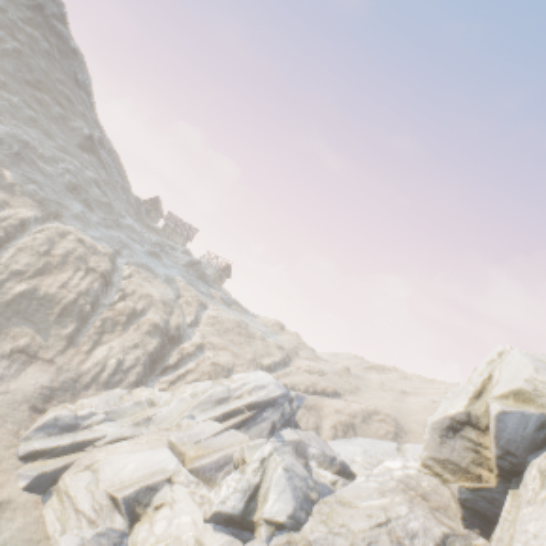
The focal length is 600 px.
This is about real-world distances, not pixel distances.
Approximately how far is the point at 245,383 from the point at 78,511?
13.6 m

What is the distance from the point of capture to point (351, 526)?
3026 cm

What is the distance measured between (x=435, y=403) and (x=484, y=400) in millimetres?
38304

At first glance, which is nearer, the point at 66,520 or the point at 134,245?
the point at 66,520

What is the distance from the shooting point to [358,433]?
175 ft

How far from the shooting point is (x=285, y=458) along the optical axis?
33798 millimetres

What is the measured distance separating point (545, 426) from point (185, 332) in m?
36.6

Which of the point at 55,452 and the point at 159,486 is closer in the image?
the point at 159,486

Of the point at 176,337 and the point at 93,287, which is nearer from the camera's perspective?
the point at 93,287

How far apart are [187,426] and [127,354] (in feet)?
38.3

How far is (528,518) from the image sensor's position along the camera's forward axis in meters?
27.4

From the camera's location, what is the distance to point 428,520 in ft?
100

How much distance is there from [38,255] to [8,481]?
2365cm

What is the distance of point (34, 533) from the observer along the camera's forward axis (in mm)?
30190

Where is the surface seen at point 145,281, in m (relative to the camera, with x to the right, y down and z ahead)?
(-13.21, 0.50, 61.88)

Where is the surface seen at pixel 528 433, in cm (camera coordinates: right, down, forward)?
(1173, 717, 3019)

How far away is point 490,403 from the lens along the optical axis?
105 feet

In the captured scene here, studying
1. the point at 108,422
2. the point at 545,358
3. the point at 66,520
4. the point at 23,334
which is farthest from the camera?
the point at 23,334

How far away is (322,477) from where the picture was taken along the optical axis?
34.7m

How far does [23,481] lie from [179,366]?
1936 centimetres

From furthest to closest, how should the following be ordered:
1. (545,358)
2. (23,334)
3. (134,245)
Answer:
1. (134,245)
2. (23,334)
3. (545,358)

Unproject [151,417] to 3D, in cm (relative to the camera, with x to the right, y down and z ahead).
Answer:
(-804, 903, 4055)

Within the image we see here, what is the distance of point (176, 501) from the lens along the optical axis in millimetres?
32310
